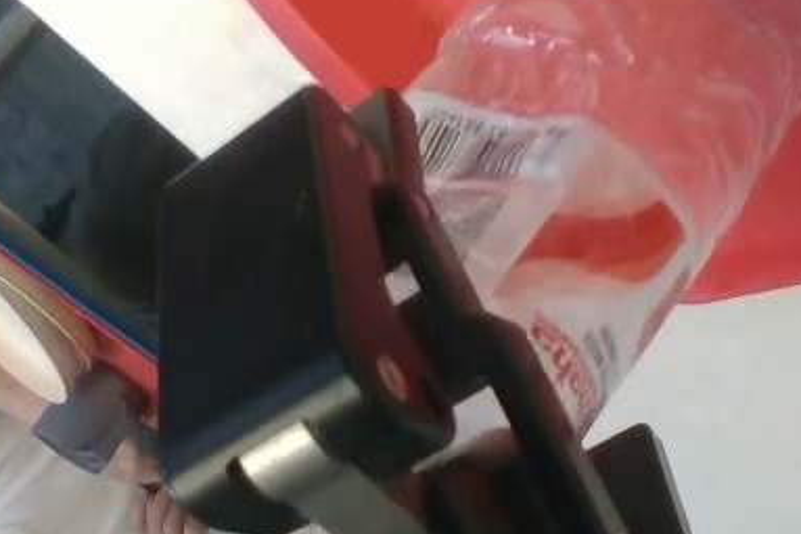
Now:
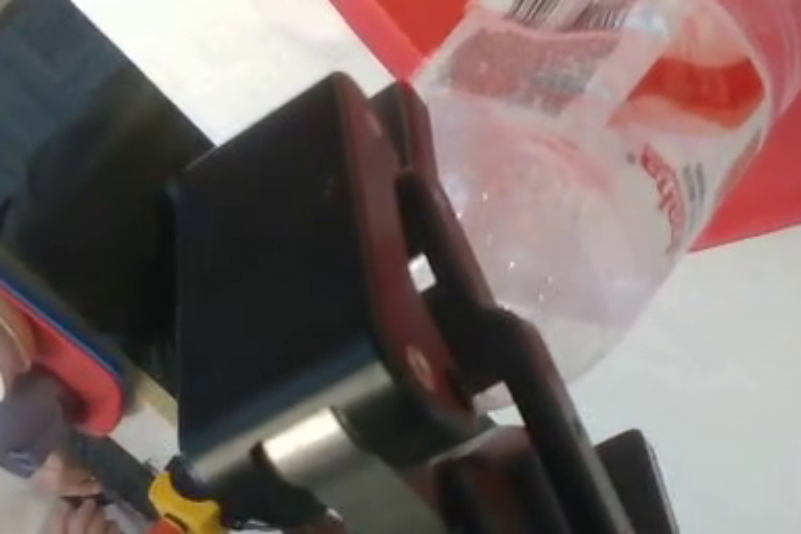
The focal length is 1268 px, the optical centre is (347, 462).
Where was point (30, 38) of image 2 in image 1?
hidden
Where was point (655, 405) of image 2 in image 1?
[685, 439]
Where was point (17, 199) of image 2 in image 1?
[82, 188]
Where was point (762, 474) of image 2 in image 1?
out of view
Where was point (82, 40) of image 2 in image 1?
hidden
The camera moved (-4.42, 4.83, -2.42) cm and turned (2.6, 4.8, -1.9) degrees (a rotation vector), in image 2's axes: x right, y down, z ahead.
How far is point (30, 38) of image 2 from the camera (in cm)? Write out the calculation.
In image 1: hidden, so can't triangulate
Depth ≈ 248.6 cm
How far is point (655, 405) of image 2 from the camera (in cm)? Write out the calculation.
In image 1: (685, 439)
Lens distortion: small
Corrected for the turn = (685, 439) rotated by (-2.6, -4.8, 1.9) degrees = (573, 506)
Disparity in y = 506 - 405 = 101 px
Pixels from centre = 506 - 462 = 44 px
Depth = (focal length * move down - pixels from centre * move ahead) / disparity = (1268 * 4.83 - 44 * (-2.42)) / 101 = (6124.44 - (-106.48)) / 101 = 6230.92 / 101 = 61.7 cm
